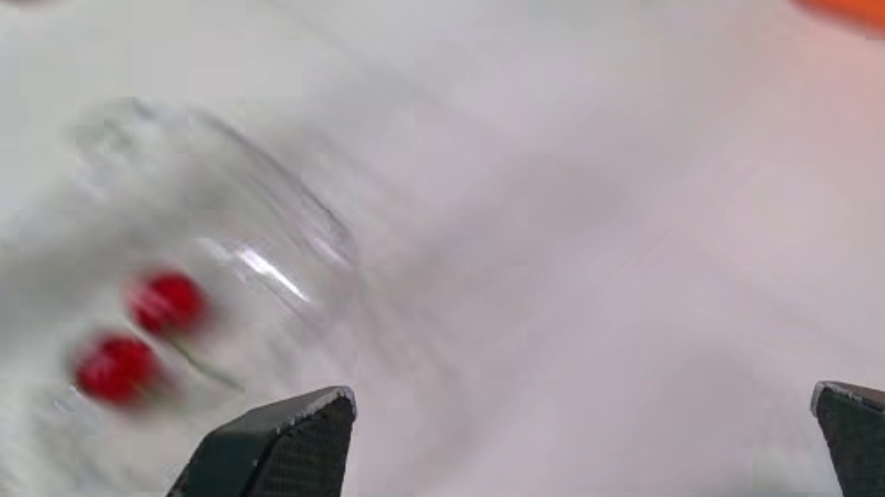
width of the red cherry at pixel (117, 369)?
Approx. 1.1 inches

